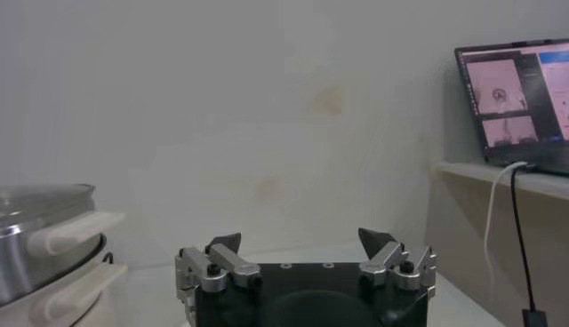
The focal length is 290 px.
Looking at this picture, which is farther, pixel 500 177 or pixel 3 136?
pixel 3 136

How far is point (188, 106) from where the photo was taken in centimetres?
60.9

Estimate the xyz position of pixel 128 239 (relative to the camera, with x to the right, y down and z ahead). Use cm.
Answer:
(-34.0, 15.1, 62.4)

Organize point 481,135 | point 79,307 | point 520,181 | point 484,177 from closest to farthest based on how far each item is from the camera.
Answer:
point 79,307 < point 520,181 < point 484,177 < point 481,135

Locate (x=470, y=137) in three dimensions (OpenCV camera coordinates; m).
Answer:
(0.447, -0.077, 0.706)

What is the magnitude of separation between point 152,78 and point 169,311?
0.44m

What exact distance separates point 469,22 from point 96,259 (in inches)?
33.76

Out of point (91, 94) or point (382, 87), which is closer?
point (91, 94)

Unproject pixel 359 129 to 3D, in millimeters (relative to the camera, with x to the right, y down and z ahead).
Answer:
(166, -91, 666)

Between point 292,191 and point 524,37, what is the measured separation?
26.57 inches

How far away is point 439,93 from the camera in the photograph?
26.93 inches

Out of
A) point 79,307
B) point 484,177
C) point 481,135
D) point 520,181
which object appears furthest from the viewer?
point 481,135

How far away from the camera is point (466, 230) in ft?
2.41

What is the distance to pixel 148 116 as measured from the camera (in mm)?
602

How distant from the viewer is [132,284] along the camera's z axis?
1.857 ft

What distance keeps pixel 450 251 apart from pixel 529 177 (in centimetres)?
32.4

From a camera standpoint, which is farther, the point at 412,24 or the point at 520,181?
the point at 412,24

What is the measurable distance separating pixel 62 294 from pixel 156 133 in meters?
0.39

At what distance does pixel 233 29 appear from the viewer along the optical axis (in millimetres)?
604

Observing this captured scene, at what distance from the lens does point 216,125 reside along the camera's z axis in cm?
62.1

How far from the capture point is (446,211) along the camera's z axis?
2.363 ft

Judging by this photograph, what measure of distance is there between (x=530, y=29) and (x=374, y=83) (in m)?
0.41

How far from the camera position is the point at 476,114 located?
0.64 metres
